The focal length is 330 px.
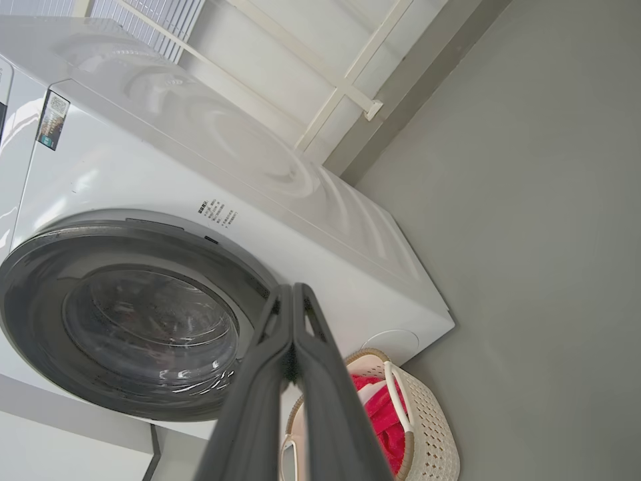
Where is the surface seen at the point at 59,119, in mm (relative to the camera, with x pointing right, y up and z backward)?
(-305, 144, -353)

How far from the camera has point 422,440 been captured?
442 mm

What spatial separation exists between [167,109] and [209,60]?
0.89m

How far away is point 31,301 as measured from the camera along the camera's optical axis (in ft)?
1.44

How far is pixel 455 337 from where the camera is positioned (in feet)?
2.09

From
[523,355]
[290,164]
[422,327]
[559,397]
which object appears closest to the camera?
[559,397]

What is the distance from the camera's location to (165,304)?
55.2cm

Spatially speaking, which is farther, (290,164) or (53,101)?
(290,164)

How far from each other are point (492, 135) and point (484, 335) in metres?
0.50

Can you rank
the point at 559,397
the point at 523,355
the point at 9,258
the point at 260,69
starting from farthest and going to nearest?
the point at 260,69 → the point at 523,355 → the point at 559,397 → the point at 9,258

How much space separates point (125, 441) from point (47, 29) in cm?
201.5

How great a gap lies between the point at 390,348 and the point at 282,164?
0.42m

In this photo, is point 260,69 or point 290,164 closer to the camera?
point 290,164

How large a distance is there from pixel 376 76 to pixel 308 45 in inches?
11.59

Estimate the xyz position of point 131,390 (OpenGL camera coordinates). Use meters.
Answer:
(-0.384, -0.303, -0.596)

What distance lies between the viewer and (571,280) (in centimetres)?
53.1

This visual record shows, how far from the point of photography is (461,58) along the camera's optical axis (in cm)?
113.6

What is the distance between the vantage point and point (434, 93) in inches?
46.43

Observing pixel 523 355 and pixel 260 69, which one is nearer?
pixel 523 355

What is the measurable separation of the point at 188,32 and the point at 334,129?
25.60 inches

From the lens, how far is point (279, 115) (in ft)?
4.51

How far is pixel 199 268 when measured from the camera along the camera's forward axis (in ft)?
1.41

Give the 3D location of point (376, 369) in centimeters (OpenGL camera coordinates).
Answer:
(9.9, -23.5, -59.6)
